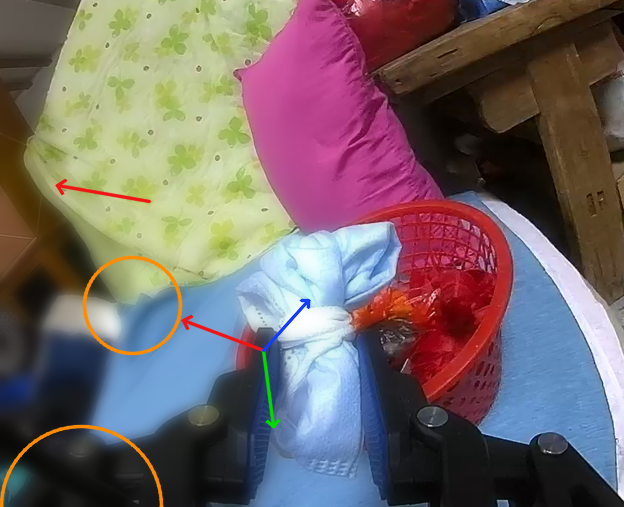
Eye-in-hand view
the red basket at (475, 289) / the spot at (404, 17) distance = 38.4cm
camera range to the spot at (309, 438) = 10.9cm
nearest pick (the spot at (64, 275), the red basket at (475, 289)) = The red basket at (475, 289)
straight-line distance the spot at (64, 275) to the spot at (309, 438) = 144.5cm
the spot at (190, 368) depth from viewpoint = 70.3cm
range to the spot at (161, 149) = 123.4cm
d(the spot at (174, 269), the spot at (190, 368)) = 58.2cm
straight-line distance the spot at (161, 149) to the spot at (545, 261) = 118.3cm
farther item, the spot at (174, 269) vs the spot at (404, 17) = The spot at (174, 269)
